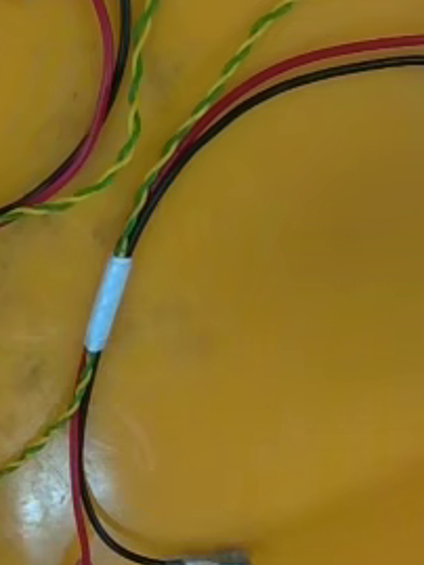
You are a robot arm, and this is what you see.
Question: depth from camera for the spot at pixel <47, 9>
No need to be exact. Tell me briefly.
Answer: Roughly 15 centimetres.

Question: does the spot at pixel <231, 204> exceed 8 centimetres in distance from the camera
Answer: yes

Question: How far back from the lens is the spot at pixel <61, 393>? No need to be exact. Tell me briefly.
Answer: Around 19 centimetres.

